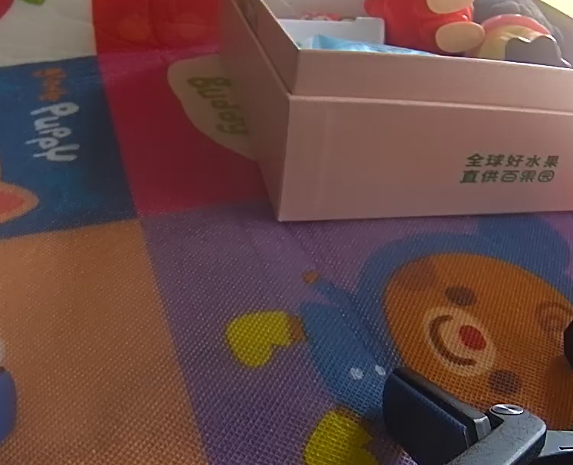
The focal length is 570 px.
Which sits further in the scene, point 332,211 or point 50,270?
point 332,211

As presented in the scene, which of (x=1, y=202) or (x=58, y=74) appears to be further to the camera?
(x=58, y=74)

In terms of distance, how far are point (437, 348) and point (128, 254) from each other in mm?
110

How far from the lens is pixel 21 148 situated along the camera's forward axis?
249mm

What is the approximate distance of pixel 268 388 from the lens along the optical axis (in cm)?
15.7

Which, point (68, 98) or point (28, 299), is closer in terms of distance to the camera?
point (28, 299)

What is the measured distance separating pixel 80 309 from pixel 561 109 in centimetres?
19.7

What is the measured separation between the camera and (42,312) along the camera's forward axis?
0.170 m

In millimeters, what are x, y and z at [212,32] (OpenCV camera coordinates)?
(-49, -142, 387)

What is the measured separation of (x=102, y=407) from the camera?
145 mm

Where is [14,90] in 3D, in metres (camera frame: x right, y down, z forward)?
(-0.157, -0.085, 0.302)

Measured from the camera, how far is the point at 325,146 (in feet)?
0.656

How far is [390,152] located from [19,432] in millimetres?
154

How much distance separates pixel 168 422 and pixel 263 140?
0.128 meters

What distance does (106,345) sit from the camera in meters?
0.163

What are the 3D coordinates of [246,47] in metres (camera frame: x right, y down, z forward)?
(-0.017, -0.087, 0.260)

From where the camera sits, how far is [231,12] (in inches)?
11.73

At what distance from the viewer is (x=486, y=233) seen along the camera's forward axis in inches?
8.96

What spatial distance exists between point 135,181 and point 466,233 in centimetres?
13.8

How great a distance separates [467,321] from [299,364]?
0.062 m

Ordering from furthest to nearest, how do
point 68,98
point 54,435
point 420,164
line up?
point 68,98
point 420,164
point 54,435

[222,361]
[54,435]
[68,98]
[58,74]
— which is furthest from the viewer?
[58,74]

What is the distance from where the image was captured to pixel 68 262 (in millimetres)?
190
